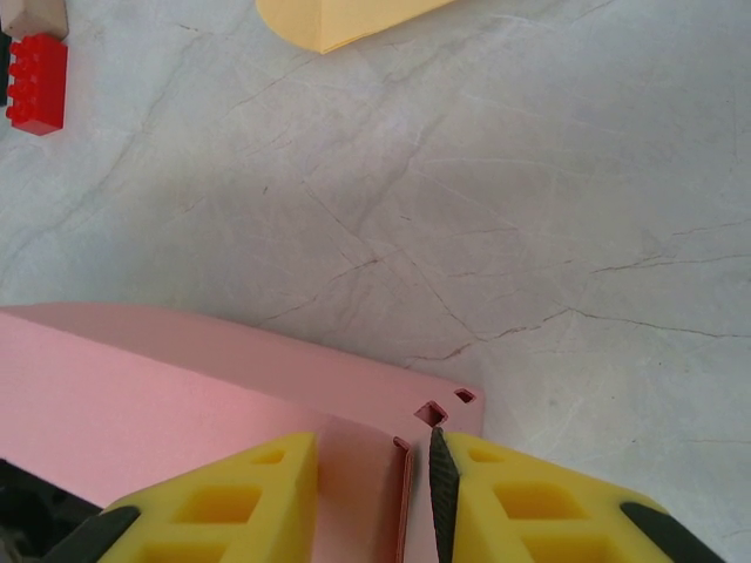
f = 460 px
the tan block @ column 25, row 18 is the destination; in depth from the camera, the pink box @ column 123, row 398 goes farther
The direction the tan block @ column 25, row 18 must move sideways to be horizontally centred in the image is right.
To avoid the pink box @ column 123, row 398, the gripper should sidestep right.
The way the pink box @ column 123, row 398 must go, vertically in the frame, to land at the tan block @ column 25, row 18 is up.
